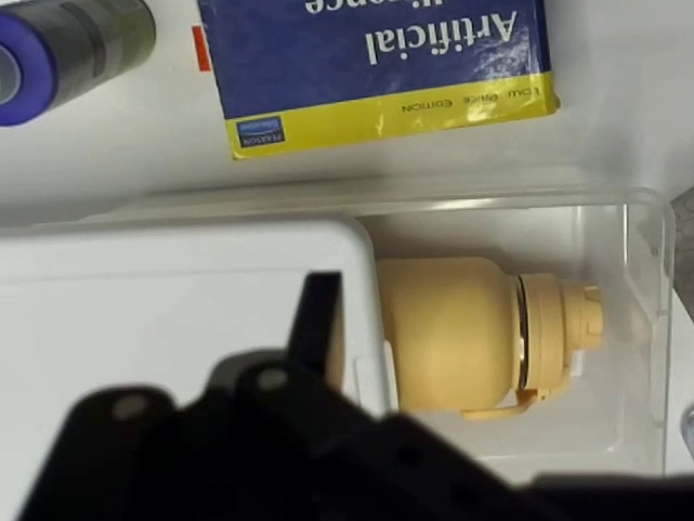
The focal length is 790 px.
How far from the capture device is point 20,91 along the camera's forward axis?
343 mm

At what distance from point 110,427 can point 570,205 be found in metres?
0.390

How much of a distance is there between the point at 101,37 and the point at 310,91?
0.107 metres

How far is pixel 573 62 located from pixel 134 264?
275 mm

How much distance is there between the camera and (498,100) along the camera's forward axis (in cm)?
41.7

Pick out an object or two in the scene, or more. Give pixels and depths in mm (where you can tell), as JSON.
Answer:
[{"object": "yellow bottle", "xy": [453, 333], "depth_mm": 456}, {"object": "purple spray bottle", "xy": [52, 51], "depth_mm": 342}, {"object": "clear plastic tub", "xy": [657, 337]}]

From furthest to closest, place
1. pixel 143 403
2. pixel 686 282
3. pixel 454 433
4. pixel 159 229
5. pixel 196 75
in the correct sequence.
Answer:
1. pixel 454 433
2. pixel 196 75
3. pixel 686 282
4. pixel 159 229
5. pixel 143 403

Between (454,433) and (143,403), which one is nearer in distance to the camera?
(143,403)

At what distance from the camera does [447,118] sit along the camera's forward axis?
16.68 inches

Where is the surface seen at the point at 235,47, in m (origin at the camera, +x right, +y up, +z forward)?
(-0.059, 0.114, 0.422)

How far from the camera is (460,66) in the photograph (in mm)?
412

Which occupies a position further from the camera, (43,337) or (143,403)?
(43,337)

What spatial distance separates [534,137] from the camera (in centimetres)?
47.9

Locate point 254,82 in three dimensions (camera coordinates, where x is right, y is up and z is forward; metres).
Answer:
(-0.049, 0.096, 0.428)

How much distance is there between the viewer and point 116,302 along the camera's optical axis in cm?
39.4

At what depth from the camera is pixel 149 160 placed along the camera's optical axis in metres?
0.505

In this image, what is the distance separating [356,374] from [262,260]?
82mm

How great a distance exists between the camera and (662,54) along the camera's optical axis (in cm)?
45.5
